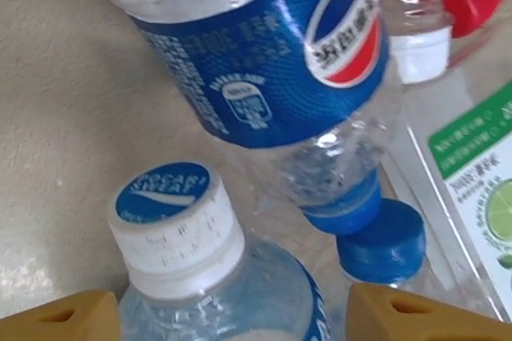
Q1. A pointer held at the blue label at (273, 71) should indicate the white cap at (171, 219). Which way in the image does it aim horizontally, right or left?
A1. left

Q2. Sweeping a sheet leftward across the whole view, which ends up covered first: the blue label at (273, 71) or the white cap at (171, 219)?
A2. the blue label

